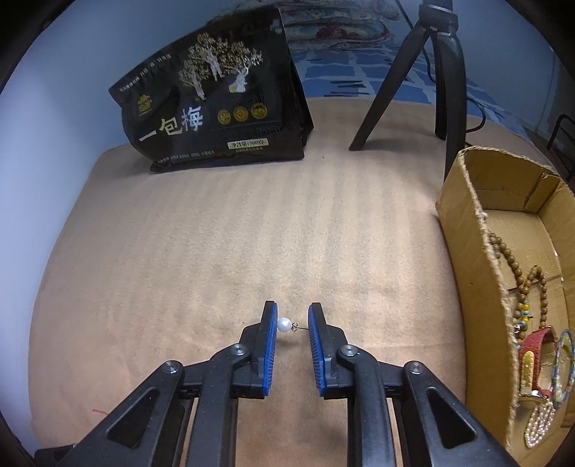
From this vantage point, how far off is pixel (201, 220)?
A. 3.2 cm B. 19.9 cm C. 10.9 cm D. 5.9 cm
B. 19.9 cm
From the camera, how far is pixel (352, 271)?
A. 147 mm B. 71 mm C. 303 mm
A. 147 mm
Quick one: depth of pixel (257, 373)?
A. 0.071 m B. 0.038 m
A. 0.071 m
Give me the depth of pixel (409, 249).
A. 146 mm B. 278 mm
A. 146 mm
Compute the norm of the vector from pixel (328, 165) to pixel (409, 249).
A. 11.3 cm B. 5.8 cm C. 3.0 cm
A. 11.3 cm
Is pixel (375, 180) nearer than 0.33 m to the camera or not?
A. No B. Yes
B. Yes
